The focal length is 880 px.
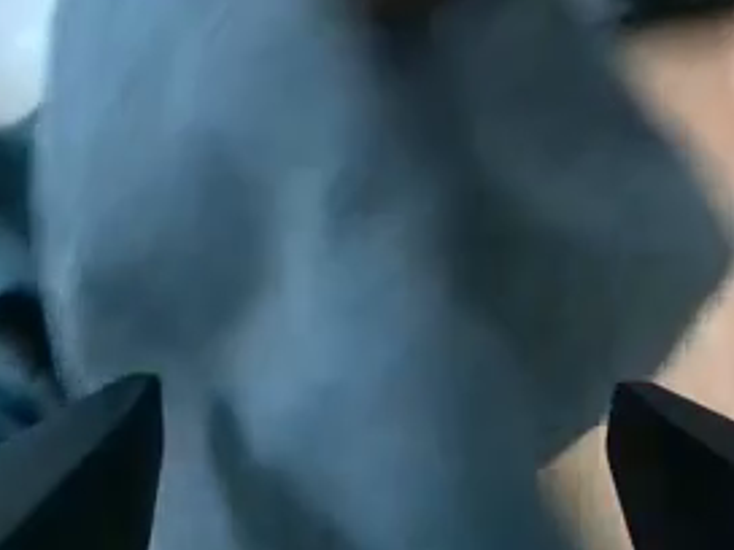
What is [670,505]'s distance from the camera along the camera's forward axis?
0.310ft

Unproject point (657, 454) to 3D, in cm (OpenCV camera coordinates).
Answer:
(3.2, 2.0, 9.7)

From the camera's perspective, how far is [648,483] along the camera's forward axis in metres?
0.10

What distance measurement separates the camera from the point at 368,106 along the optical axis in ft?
0.32

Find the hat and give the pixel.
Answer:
(346, 292)

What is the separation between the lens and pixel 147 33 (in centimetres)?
11.2

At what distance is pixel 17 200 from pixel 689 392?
0.32 meters

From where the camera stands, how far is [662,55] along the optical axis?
567 millimetres

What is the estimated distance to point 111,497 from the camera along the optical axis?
8.5 centimetres

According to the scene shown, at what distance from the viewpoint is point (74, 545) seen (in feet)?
0.25

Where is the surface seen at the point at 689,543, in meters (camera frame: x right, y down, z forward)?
(0.033, 0.028, 0.091)

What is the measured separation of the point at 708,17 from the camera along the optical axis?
1.895 ft
